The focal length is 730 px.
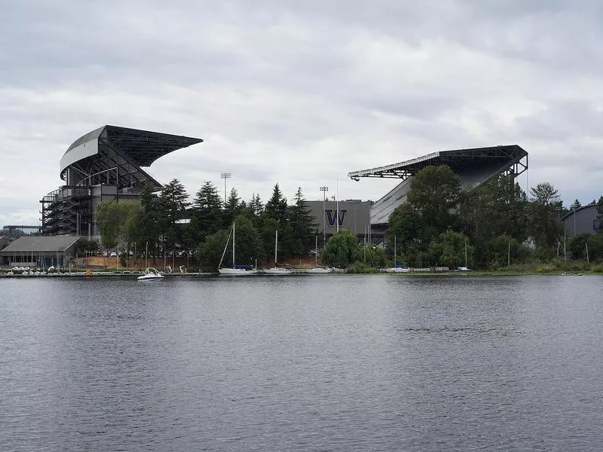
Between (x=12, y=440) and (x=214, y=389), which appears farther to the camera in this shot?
(x=214, y=389)

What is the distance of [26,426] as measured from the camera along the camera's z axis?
878 inches

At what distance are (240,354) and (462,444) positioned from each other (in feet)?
57.3

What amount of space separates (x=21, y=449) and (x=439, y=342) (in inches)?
997

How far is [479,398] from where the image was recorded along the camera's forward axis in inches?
1026

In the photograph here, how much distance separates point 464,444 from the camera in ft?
66.9

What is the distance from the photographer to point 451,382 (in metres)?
28.9

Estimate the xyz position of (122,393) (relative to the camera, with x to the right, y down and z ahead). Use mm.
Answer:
(-6650, 6230, 26953)

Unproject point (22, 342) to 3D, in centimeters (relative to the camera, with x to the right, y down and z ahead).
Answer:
(-1580, 661, 4116)

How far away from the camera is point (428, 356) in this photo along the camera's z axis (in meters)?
35.0

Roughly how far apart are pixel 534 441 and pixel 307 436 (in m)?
6.45

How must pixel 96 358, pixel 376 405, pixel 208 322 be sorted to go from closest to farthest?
pixel 376 405
pixel 96 358
pixel 208 322

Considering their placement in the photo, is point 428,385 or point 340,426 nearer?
point 340,426

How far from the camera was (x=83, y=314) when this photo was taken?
58281 millimetres

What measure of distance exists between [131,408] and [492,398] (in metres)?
12.7

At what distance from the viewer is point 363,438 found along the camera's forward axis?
21.0 metres

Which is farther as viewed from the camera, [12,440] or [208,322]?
[208,322]

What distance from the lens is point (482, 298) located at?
7294cm

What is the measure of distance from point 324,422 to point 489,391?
25.3 ft

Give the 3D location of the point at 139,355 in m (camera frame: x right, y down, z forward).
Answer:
(-7.99, 6.39, 35.69)

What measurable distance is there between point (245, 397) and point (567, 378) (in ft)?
43.5

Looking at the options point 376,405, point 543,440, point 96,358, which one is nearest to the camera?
point 543,440

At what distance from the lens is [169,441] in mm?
20656
